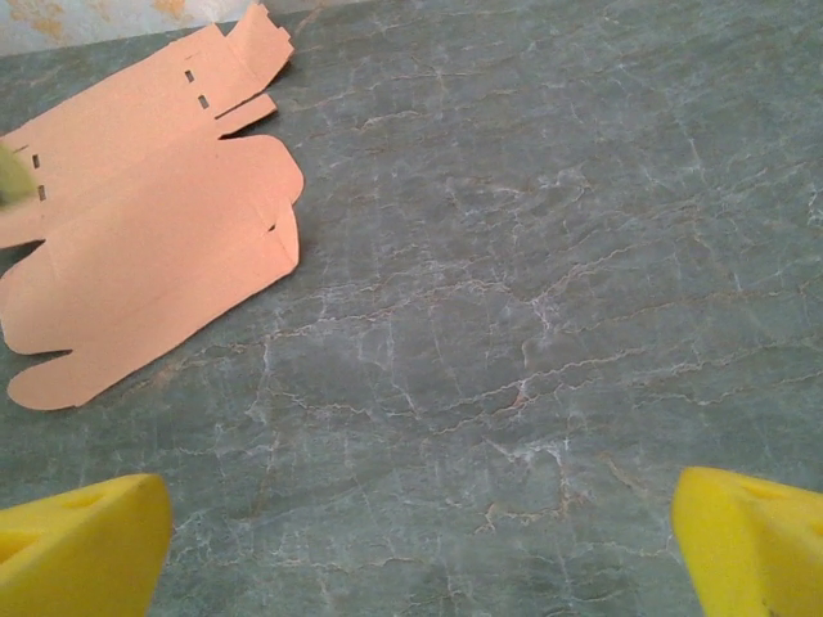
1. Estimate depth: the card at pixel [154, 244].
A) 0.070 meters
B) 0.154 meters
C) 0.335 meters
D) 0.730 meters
C
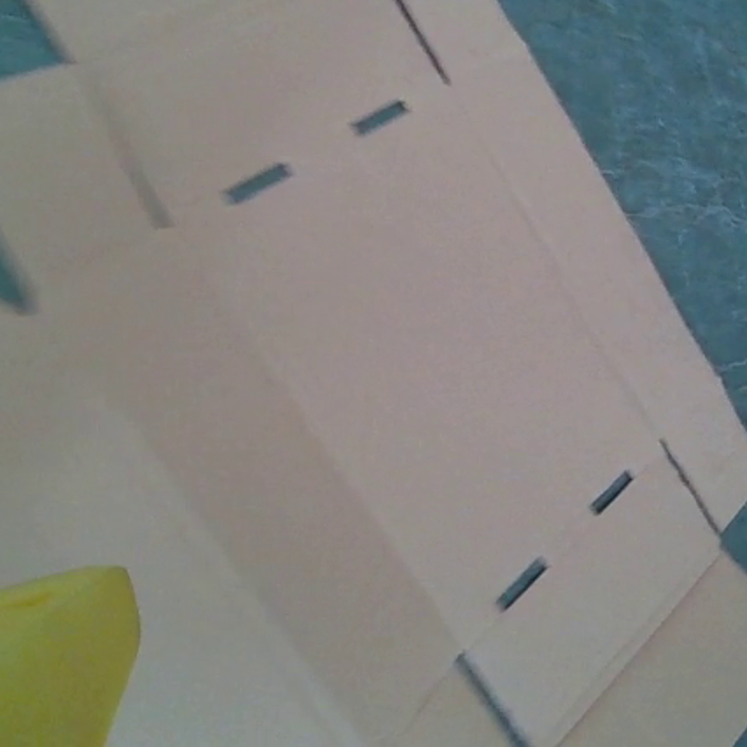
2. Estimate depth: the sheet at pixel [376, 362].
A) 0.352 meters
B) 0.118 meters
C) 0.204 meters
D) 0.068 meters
C
